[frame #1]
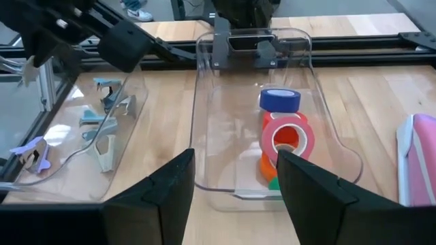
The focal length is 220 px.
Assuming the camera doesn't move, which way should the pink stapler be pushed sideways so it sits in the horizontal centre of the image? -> Left.
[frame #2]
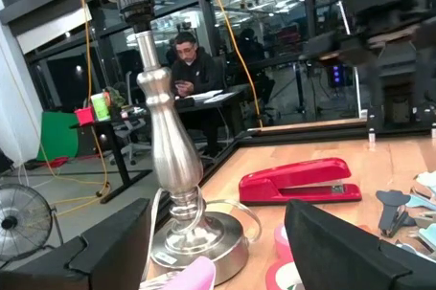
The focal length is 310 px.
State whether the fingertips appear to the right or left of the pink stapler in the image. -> Left.
